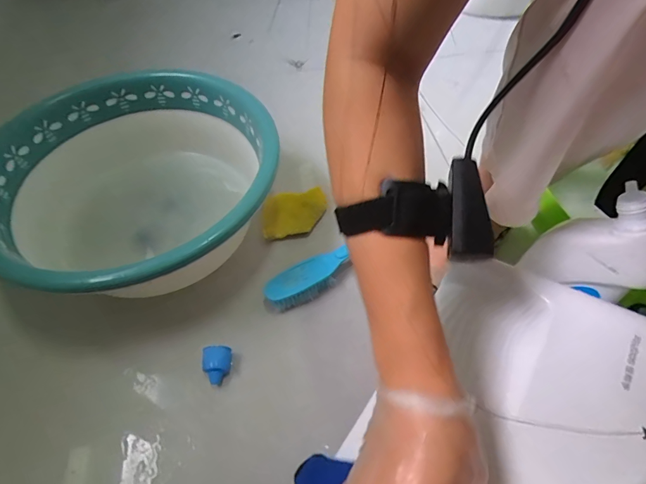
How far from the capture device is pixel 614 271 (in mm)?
315

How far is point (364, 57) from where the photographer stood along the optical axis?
22.8 cm

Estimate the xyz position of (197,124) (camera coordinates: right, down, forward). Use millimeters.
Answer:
(-204, -191, 620)

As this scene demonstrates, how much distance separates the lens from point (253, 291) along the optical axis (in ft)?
1.66

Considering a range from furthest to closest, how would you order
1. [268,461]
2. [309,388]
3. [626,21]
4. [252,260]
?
[252,260] → [309,388] → [268,461] → [626,21]

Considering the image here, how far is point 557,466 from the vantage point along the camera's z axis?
0.810 feet

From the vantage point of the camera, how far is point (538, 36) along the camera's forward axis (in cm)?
22.7

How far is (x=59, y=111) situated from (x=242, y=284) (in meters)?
0.37

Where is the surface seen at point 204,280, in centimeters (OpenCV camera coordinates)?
(-15.8, 5.2, 50.6)

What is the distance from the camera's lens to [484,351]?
1.037ft

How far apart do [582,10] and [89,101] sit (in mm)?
616

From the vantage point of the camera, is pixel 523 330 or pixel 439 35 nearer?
pixel 439 35

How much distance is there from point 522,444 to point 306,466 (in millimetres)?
167

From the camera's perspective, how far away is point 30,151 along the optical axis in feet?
1.74

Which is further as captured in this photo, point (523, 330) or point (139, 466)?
point (139, 466)

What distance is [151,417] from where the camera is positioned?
0.42m

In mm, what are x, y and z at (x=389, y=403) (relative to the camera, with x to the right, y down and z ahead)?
(41, 99, 233)

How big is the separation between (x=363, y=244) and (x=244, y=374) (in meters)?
0.28

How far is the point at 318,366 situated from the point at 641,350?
0.30 m

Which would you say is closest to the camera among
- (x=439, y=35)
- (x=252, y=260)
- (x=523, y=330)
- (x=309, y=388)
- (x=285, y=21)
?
(x=439, y=35)

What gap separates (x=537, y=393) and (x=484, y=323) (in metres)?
0.07

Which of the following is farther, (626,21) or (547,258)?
(547,258)

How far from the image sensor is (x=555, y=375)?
281mm
